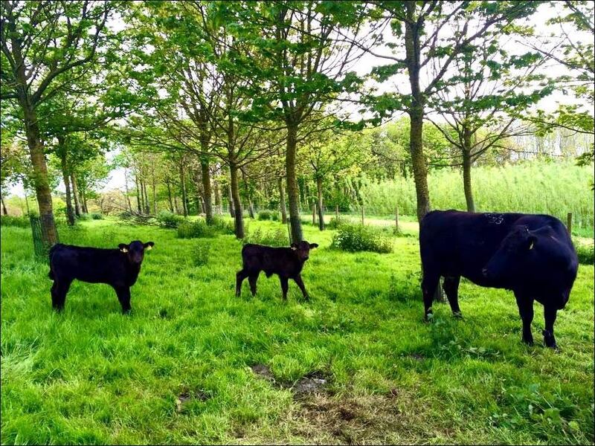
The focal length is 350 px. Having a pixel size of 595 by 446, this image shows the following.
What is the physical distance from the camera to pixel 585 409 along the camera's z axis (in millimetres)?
3242

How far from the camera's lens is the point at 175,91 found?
400 inches

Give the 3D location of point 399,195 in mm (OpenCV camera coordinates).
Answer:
(6872, -1838, 23719)

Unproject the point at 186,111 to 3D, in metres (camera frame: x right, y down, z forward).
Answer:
(-4.29, -4.29, 13.52)

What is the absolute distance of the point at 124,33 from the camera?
8.34m

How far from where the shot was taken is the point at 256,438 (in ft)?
9.86

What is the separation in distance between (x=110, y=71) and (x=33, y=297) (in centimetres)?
743

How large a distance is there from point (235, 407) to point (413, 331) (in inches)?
118

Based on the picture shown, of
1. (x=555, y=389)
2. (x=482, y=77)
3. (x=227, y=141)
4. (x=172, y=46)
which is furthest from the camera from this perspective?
(x=227, y=141)

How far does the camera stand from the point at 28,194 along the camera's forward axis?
30125 millimetres

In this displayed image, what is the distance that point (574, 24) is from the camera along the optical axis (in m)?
6.33

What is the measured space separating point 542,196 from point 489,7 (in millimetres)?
9487

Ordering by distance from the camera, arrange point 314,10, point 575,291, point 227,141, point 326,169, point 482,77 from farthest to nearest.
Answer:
1. point 326,169
2. point 227,141
3. point 575,291
4. point 482,77
5. point 314,10

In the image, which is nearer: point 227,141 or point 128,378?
point 128,378

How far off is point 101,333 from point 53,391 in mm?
1432

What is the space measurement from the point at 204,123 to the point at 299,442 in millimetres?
12225

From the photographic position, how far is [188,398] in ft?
11.9

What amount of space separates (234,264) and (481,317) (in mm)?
5846

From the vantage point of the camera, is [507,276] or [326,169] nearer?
[507,276]

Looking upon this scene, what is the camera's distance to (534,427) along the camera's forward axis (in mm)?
3055

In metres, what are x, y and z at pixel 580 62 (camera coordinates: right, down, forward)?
(4.84, -2.75, 5.99)

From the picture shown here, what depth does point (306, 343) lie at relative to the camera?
478 cm

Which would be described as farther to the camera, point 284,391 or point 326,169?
point 326,169
